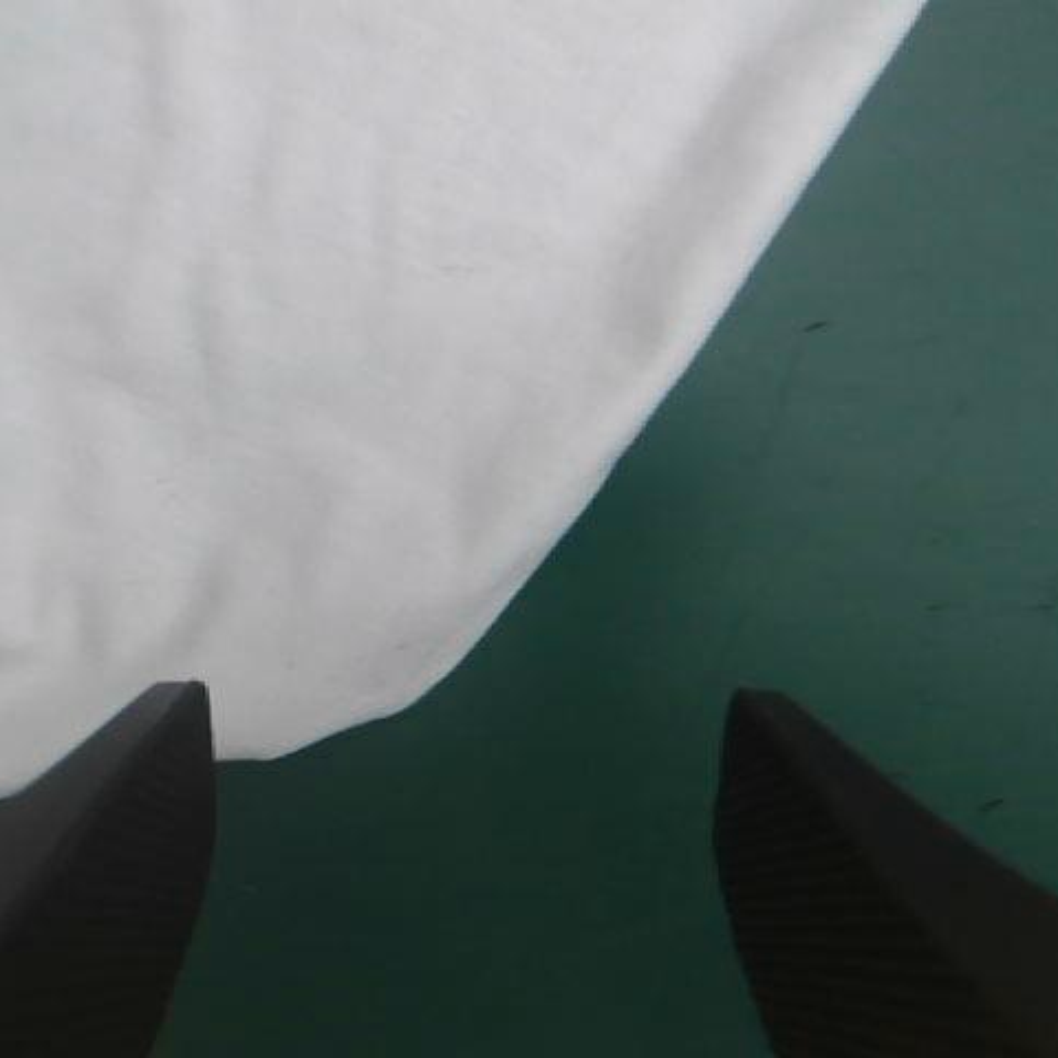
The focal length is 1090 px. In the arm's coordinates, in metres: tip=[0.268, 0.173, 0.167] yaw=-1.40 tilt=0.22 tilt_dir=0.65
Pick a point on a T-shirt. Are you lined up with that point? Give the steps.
T-shirt: pixel (195, 331)
Going straight down, the gripper lands at: (503, 584)
Offset right in the image ~ -0.056 m
Offset up in the image ~ 0.044 m
Image right, in the arm's axes = (cos(yaw), sin(yaw)) = (cos(-1.40), sin(-1.40)) = (0.170, -0.985)
Image up, in the arm's axes = (-sin(yaw), cos(yaw)) = (0.985, 0.170)
Move = offset right * image right + offset up * image up = -0.056 * (0.170, -0.985) + 0.044 * (0.985, 0.170) = (0.034, 0.063) m
Goal = tip + move = (0.268, 0.173) + (0.034, 0.063) = (0.302, 0.236) m
Length of the move = sqrt(0.034**2 + 0.063**2) = 0.072 m
Lined up (within 0.02 m)? 0.072 >= 0.02, so no
